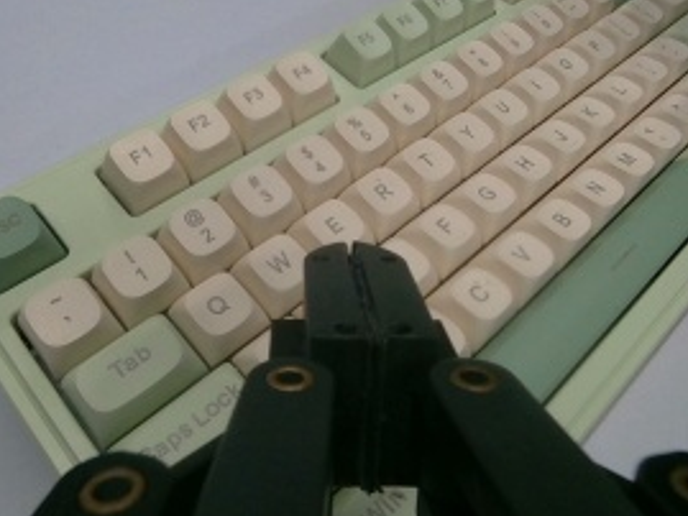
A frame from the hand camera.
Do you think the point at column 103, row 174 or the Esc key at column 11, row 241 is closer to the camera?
The Esc key at column 11, row 241
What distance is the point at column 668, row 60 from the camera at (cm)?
Approximately 21.4 centimeters
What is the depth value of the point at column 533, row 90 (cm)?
Approximately 19.0 centimeters
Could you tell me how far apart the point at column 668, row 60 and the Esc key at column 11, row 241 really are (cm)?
Approximately 22.7 centimeters
